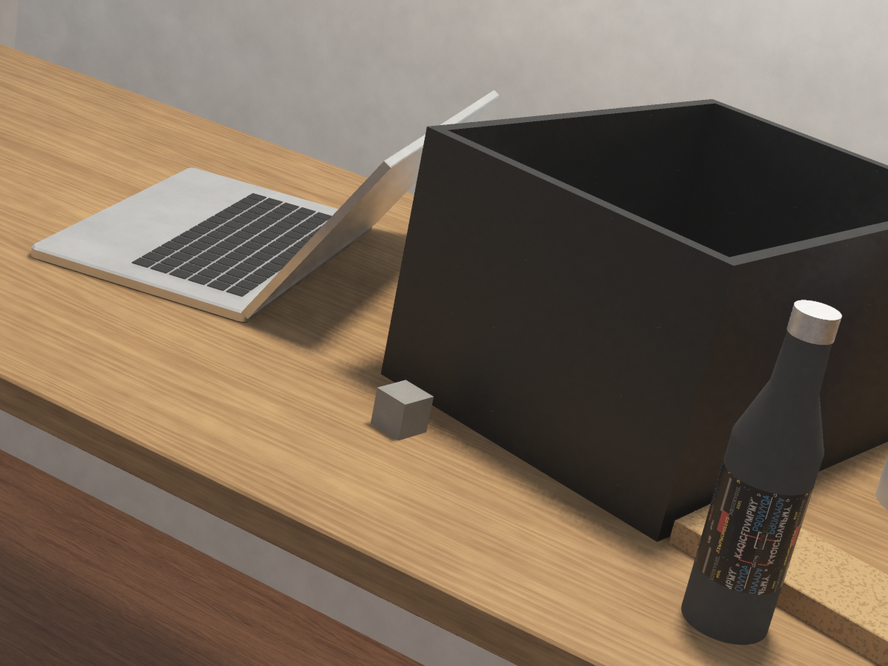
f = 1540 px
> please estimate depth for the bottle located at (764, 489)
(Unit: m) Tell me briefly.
Maybe 0.98 m.
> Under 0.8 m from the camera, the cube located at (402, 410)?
no
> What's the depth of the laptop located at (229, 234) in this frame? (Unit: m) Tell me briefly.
Its depth is about 1.51 m.
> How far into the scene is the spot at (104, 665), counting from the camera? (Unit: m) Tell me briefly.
That's 2.26 m.
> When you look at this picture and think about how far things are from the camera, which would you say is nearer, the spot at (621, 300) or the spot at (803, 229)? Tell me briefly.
The closer one is the spot at (621, 300).
